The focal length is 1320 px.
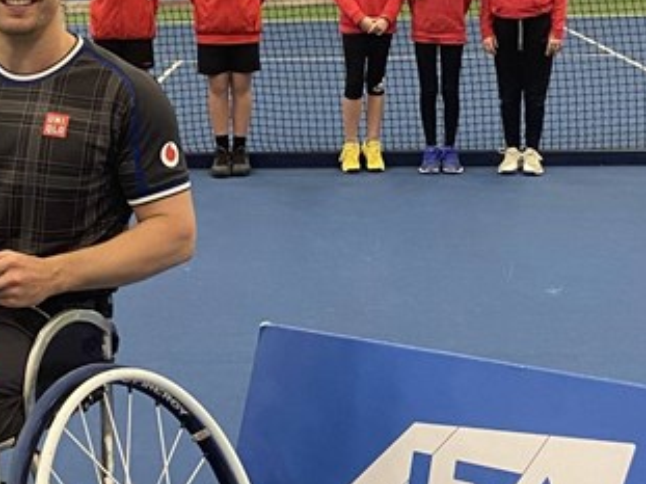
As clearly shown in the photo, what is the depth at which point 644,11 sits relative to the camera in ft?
53.6

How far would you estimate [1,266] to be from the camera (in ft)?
7.25

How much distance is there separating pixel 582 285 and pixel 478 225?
1049mm

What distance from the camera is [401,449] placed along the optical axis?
104 inches

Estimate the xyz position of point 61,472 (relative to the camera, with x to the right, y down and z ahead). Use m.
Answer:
(-0.69, 0.61, 3.43)

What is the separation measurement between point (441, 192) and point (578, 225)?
92cm

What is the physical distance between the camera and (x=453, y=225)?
20.1ft

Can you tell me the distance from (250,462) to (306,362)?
0.26 m

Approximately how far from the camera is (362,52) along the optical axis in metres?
7.25

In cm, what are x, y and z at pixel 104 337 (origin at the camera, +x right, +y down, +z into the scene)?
(-41, 18, 247)

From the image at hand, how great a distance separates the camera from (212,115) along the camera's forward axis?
7358mm

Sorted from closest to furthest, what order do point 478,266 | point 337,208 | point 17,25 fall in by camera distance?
point 17,25
point 478,266
point 337,208

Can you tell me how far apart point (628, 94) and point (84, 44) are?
7781 mm

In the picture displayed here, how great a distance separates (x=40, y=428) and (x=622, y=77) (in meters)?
9.23

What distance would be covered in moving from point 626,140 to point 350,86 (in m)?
1.83

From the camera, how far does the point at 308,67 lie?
11.7 m

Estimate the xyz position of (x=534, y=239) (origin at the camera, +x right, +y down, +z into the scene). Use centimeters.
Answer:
(93, -1, 586)

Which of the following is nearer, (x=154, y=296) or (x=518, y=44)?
(x=154, y=296)

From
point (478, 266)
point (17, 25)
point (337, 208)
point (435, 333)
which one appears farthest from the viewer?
point (337, 208)

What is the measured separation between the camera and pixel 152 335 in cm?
459

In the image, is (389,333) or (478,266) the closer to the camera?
(389,333)

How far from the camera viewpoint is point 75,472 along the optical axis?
3.43 meters

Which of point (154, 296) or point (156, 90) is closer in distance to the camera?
point (156, 90)
